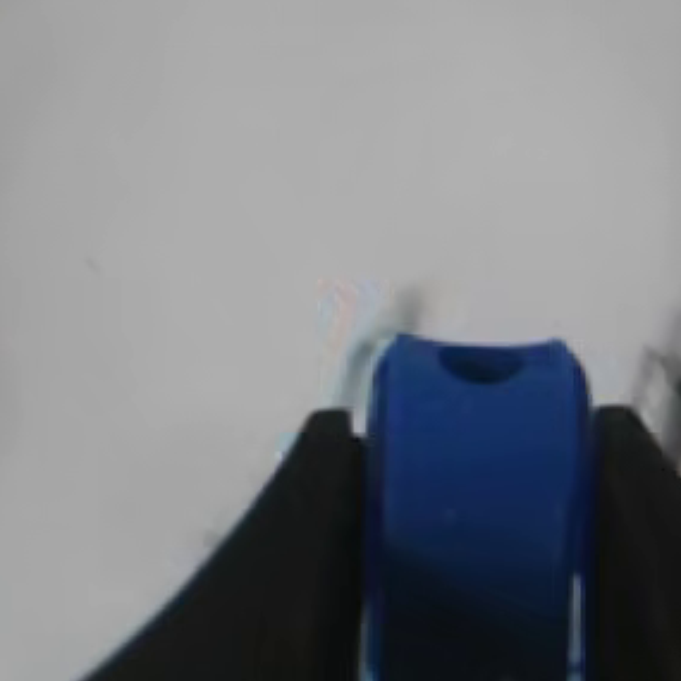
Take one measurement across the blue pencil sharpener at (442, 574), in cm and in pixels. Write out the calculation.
Real span ~ 1.9 cm
Endpoints: (365, 574), (585, 576)
Span in pixels = sqrt((585 - 365)**2 + (576 - 574)**2) = 220 px
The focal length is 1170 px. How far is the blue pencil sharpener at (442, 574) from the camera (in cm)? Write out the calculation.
Distance from the camera = focal length * real span / span in pixels = 1170 * 1.9 / 220 = 10.1 cm
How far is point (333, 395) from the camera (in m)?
0.32
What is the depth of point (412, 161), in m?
0.32
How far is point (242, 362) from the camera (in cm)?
32.9
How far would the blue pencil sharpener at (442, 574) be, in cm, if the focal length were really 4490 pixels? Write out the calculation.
Distance from the camera = focal length * real span / span in pixels = 4490 * 1.9 / 220 = 38.8 cm
